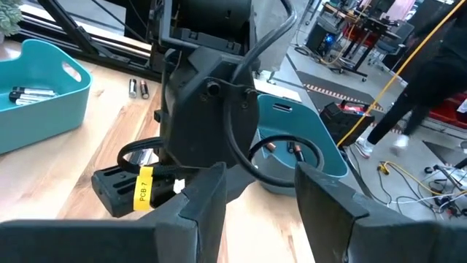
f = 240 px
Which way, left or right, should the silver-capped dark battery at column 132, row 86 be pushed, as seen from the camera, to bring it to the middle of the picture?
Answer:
right
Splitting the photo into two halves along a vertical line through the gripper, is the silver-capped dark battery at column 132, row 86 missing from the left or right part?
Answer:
right
